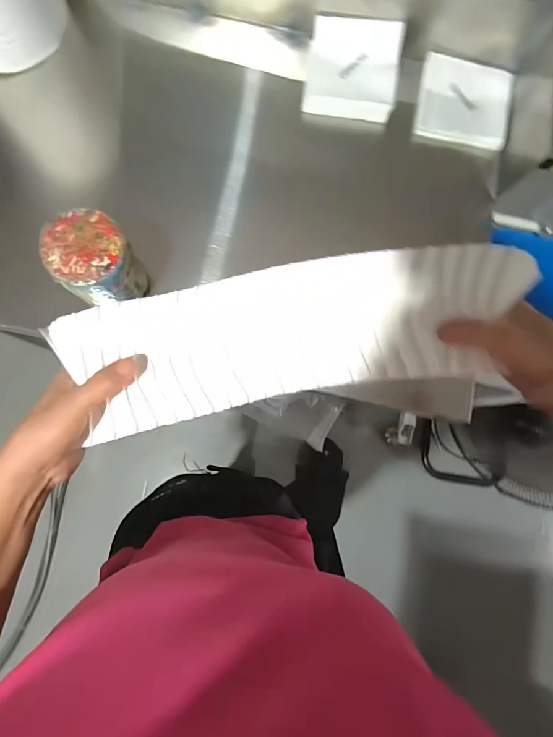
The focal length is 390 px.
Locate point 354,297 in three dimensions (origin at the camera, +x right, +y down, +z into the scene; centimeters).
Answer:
(6.8, -6.2, 33.5)

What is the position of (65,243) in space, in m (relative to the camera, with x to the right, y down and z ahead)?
(-0.215, -0.127, 0.393)

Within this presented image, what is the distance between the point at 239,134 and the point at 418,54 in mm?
778

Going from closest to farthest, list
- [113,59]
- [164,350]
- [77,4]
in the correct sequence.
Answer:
[164,350] → [77,4] → [113,59]

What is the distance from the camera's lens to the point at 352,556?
1.355 m

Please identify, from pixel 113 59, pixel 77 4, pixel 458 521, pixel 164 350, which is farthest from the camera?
pixel 458 521

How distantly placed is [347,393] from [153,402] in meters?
0.236

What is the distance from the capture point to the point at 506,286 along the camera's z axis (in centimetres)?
33.3

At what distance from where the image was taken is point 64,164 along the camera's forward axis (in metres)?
0.729

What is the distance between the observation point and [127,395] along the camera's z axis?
33.0 centimetres

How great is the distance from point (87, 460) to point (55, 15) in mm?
1166

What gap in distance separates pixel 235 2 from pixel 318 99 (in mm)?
194

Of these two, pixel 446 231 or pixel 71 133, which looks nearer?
pixel 446 231

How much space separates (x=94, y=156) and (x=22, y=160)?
124mm

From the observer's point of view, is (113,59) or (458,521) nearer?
(113,59)

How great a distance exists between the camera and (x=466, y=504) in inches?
48.18

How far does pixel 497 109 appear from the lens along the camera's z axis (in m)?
0.538

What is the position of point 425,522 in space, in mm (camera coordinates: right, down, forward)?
(501, 515, 1295)

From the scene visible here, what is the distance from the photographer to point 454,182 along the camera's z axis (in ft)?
1.875

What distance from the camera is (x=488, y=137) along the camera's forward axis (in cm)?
53.0

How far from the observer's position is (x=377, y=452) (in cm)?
139.1

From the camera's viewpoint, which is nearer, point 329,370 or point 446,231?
point 329,370

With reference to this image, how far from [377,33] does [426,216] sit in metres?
0.251
